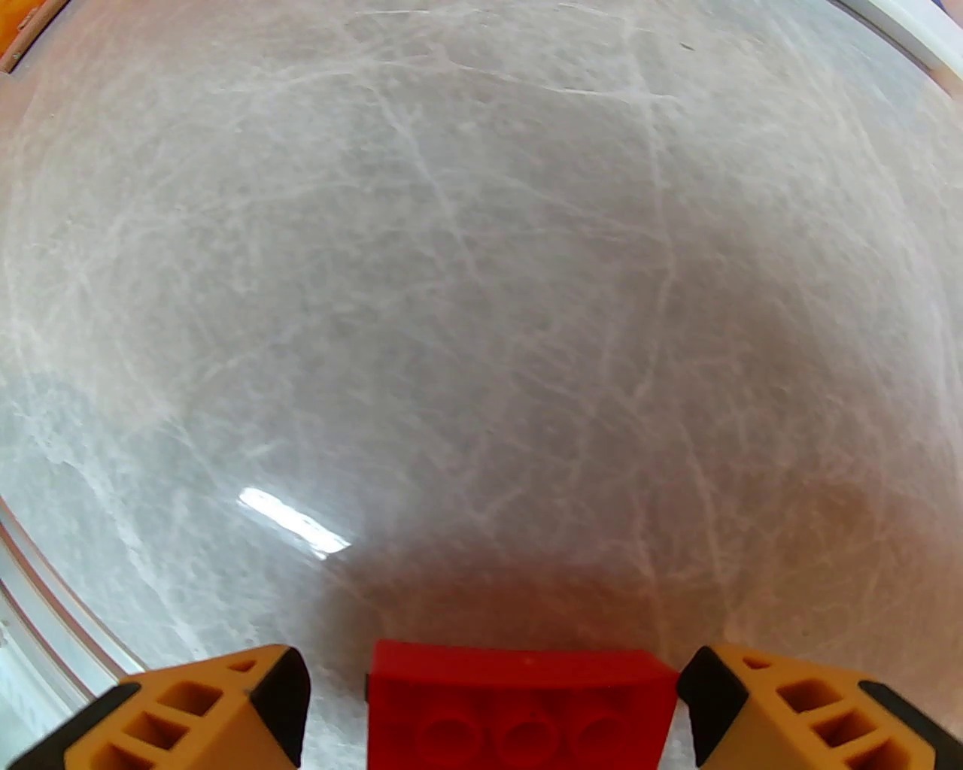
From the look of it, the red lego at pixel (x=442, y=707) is 87 millimeters from the camera.
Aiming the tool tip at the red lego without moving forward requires 11 millimeters left and 7 millimeters down.
